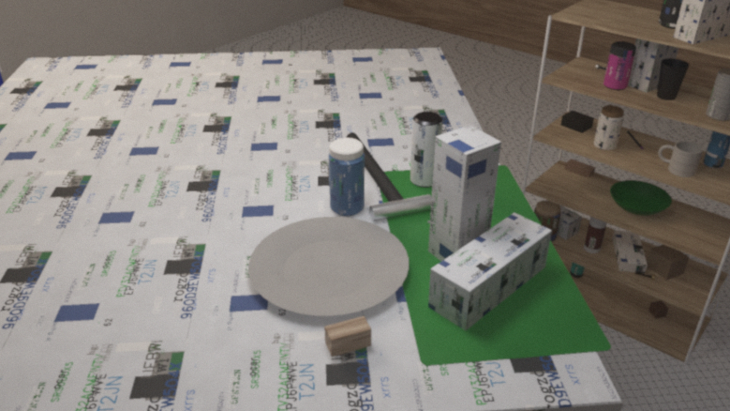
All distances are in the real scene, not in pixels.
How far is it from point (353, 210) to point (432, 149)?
7.19 inches

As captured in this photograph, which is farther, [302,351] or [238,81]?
[238,81]

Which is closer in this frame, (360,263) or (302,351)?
(302,351)

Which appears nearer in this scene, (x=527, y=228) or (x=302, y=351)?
(x=302, y=351)

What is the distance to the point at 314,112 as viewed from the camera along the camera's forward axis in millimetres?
1507

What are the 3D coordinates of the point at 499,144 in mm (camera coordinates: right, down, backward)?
(190, -87, -936)

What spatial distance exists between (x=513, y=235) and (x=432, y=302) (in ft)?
0.525

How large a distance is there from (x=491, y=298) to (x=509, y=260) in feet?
0.196

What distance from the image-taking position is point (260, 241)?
106.0 cm

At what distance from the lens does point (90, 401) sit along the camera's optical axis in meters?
0.813

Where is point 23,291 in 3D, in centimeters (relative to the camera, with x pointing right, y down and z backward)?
(-50.4, 12.7, -98.6)

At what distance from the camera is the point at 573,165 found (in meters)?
2.192

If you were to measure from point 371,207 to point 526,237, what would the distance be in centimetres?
27.8

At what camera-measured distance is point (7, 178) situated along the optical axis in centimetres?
125.9

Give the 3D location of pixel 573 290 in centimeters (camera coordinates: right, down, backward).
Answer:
(31.1, 12.7, -98.4)

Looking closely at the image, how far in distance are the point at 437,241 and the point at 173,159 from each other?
58.8 centimetres

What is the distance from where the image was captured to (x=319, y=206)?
3.860ft

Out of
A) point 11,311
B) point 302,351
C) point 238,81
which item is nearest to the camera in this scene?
point 302,351

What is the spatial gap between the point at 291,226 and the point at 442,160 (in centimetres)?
29.0

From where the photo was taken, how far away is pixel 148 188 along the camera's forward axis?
1.230m

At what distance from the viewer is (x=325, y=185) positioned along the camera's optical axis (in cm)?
123.8

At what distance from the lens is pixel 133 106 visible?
1532 millimetres

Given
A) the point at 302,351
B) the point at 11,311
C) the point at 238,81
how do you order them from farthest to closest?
1. the point at 238,81
2. the point at 11,311
3. the point at 302,351
